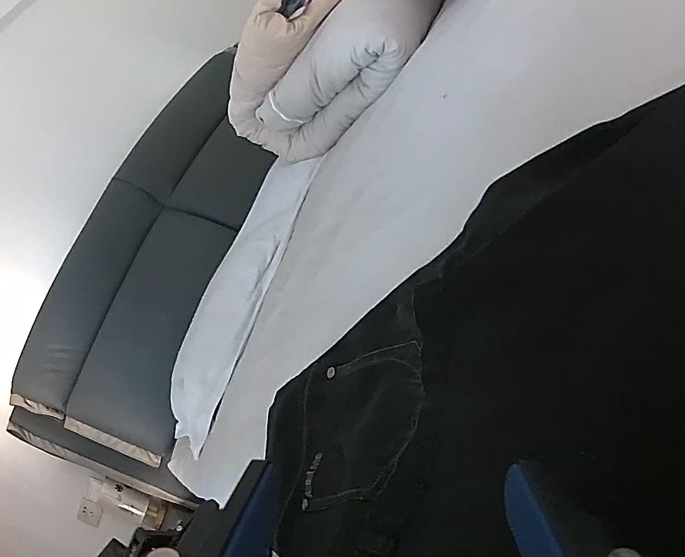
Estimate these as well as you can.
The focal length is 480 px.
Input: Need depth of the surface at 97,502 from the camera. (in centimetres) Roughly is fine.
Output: Approximately 133 cm
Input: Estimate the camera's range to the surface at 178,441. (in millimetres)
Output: Approximately 1287 mm
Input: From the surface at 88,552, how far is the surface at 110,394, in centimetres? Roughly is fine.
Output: Approximately 59 cm
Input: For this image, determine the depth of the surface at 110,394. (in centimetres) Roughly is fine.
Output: Approximately 136 cm
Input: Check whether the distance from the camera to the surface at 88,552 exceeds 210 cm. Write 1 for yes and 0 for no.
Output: 0
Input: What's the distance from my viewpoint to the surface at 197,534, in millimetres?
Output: Approximately 83 mm
